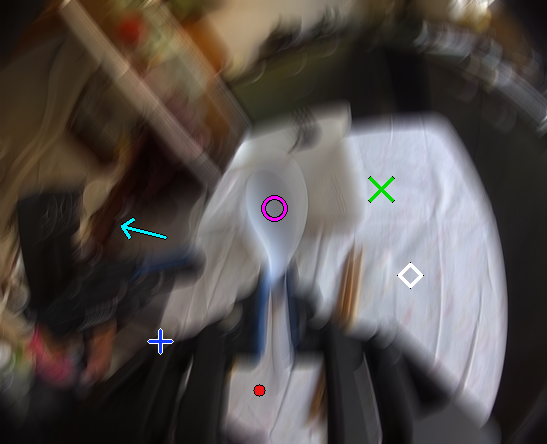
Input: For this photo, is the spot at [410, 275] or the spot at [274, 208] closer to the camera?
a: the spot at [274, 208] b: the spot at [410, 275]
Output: a
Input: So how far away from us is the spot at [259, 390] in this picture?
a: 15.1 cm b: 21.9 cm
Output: b
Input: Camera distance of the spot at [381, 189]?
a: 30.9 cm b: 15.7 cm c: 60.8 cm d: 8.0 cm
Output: a
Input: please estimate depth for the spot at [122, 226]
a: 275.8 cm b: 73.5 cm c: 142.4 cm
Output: a
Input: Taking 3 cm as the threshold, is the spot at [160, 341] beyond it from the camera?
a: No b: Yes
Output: b
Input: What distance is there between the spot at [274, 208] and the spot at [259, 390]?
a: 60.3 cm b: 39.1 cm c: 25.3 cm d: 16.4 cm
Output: c
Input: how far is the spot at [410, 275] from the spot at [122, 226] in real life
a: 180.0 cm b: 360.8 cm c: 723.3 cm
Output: b
